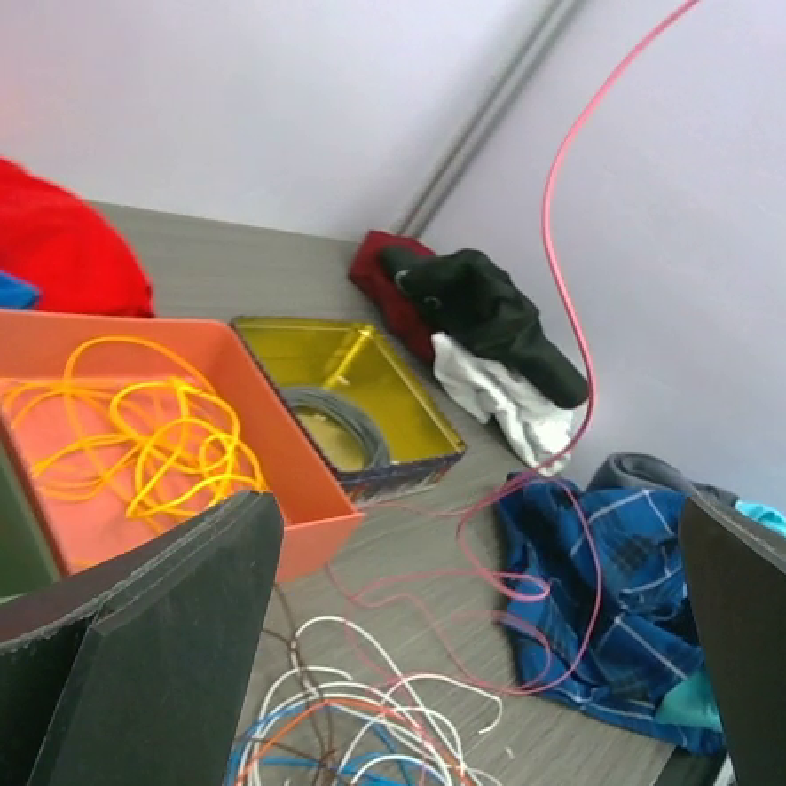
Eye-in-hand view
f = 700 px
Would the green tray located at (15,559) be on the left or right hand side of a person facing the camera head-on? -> right
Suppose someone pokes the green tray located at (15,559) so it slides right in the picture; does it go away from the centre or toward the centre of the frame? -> toward the centre
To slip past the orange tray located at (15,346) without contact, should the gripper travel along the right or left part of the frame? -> right
